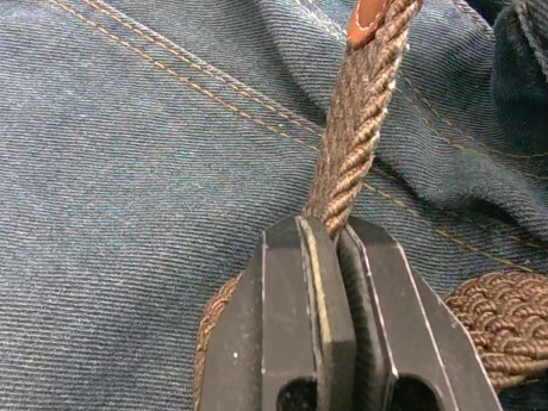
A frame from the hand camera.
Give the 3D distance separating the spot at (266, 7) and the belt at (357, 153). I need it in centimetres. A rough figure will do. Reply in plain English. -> Straight-line distance, the spot at (266, 7) to the belt at (357, 153): 8 cm.
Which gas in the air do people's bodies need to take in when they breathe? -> People's bodies need to take in oxygen.
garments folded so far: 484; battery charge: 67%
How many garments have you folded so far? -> I have folded 484 garments so far.
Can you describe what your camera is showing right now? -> My dark gripper fingers are around a brown braided strap with a reddish-brown end piece, with blue denim fabric behind it.
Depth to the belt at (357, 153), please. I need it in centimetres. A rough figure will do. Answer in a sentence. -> From the lens, the belt at (357, 153) is about 8 cm away.
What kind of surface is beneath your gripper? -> Blue denim fabric
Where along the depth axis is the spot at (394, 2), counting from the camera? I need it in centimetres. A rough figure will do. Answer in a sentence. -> Seen from the camera, the spot at (394, 2) lies at a depth of 8 cm.
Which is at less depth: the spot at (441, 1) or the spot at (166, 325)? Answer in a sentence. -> Comparing how far the spot at (441, 1) and the spot at (166, 325) are from the camera, the nearer is the spot at (166, 325).
